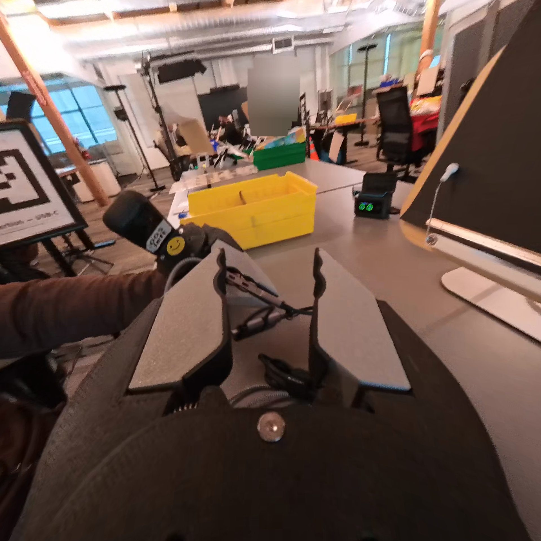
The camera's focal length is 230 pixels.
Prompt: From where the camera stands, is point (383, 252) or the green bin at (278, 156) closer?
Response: point (383, 252)

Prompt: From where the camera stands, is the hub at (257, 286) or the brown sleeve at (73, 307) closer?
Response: hub

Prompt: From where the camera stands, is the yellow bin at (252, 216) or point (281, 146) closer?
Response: yellow bin at (252, 216)

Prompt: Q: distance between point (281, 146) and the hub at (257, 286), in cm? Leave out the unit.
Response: 115.6

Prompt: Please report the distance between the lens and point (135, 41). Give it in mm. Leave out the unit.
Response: 4779

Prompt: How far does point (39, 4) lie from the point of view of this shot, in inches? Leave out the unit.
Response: 113.1

